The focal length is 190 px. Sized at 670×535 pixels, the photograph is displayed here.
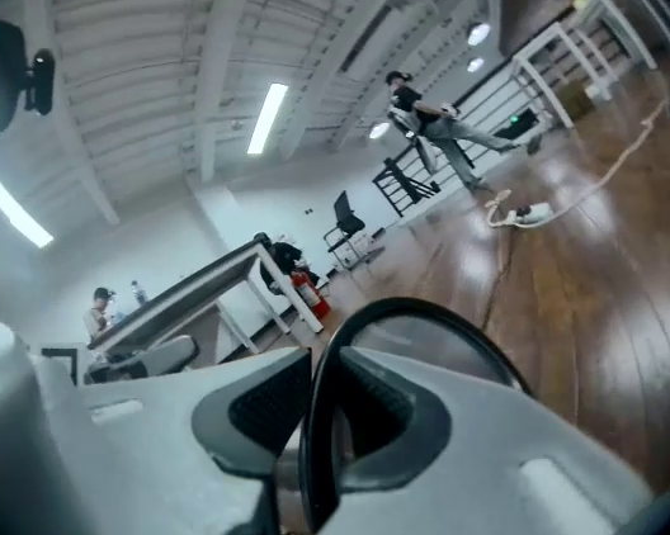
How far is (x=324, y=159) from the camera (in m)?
4.56

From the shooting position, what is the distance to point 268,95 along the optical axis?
1.72 m

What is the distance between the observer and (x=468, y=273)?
656mm

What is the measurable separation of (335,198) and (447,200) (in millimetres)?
2689

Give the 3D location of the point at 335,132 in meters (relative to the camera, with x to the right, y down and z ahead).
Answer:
(0.044, -3.749, 4.581)

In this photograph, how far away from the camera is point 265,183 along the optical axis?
3.46m

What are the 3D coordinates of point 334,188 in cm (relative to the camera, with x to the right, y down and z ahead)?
(-0.7, -194.3, 444.1)

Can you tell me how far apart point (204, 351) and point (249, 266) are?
1.71 metres

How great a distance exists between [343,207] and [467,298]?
2248mm

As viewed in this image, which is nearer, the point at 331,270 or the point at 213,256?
the point at 213,256

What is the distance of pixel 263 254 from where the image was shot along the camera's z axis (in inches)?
46.50

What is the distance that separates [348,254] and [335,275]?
79.9 centimetres

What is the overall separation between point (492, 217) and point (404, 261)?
0.66 meters

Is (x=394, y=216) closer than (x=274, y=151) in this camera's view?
No

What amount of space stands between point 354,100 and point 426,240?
4465 mm

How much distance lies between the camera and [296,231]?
139.73 inches

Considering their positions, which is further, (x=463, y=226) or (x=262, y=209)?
(x=262, y=209)

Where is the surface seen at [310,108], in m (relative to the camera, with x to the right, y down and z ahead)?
(-0.423, -2.840, 2.750)

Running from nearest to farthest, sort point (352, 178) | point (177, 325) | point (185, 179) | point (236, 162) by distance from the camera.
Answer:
1. point (177, 325)
2. point (185, 179)
3. point (236, 162)
4. point (352, 178)

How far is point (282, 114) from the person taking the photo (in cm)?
283.1

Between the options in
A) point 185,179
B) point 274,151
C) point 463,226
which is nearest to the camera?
point 463,226

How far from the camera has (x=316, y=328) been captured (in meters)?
1.23

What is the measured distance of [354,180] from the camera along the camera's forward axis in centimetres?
492.9
